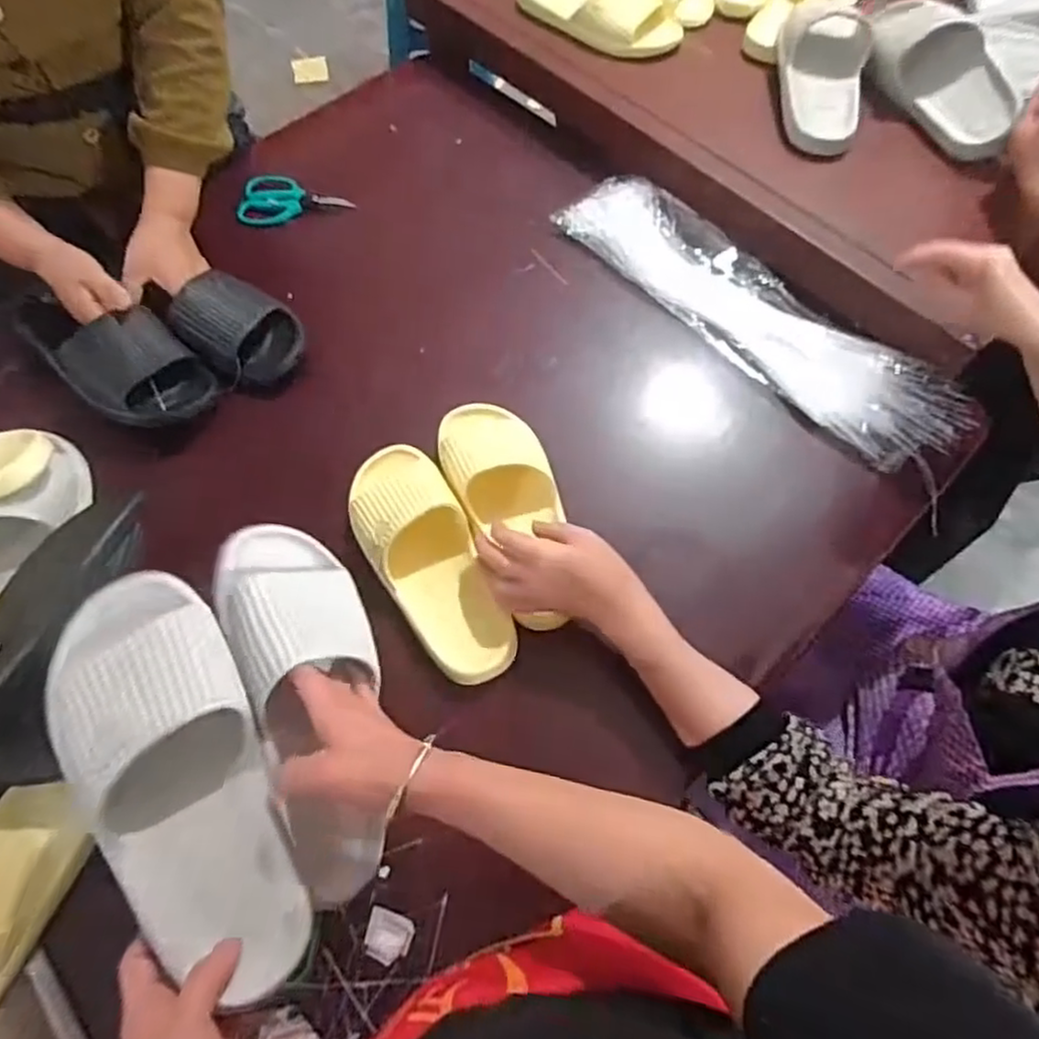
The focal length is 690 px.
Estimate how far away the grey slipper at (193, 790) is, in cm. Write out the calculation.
Opposite edges: (100, 590), (256, 1003)
Real size parallel to the image plane: about 27.4 cm
Apparent size = sqrt((256 - 100)^2 + (1003 - 590)^2) = 441 px
Depth = focal length * real size / apparent size = 690 * 27.4 / 441 = 42.9 cm
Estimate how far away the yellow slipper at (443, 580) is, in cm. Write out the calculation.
Opposite edges: (374, 454), (488, 682)
Real size parallel to the image plane: about 23.9 cm
Apparent size = sqrt((488 - 374)^2 + (682 - 454)^2) = 255 px
Depth = focal length * real size / apparent size = 690 * 23.9 / 255 = 64.7 cm
